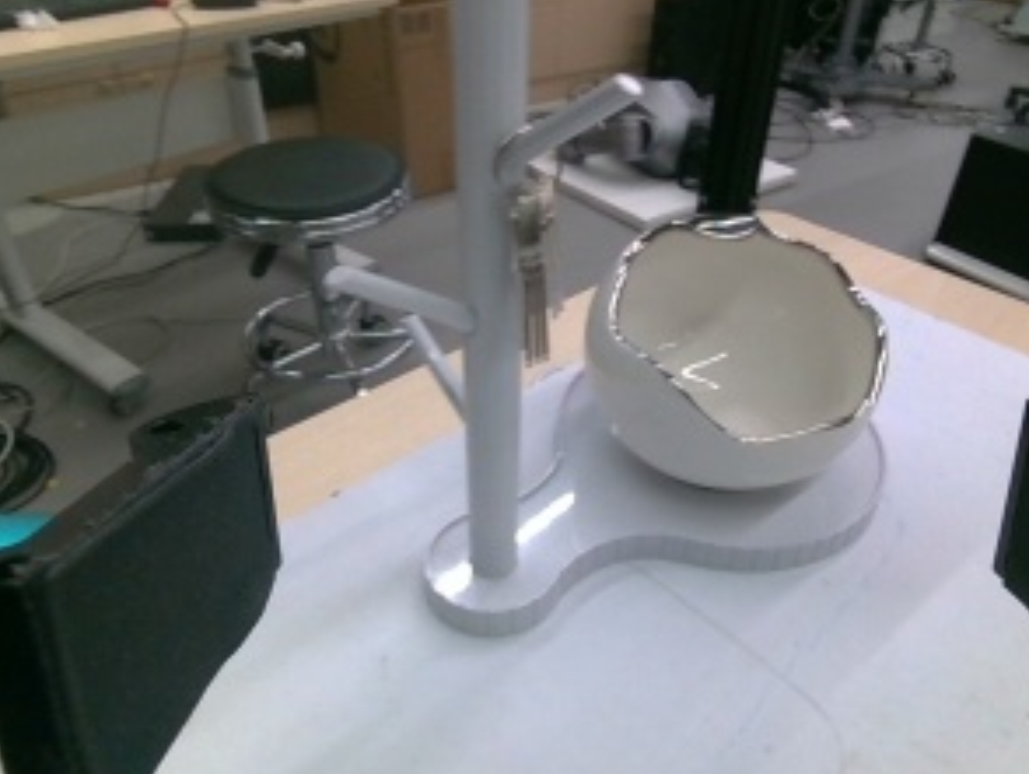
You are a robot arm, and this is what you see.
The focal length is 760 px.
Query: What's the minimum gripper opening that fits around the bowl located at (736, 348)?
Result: The bowl located at (736, 348) has a width of 12.7 cm.
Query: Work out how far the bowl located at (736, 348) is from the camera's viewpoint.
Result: The estimated depth of the bowl located at (736, 348) from the camera is 39.3 cm.
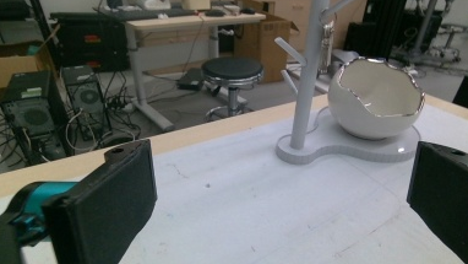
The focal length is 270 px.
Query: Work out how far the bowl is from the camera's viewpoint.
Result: The estimated depth of the bowl from the camera is 44.4 cm.
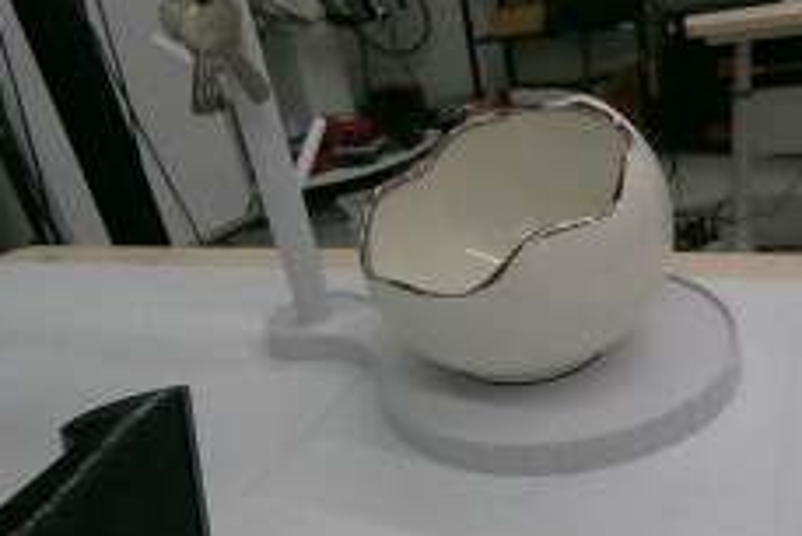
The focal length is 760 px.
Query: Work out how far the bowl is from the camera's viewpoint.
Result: The estimated depth of the bowl from the camera is 36.4 cm.
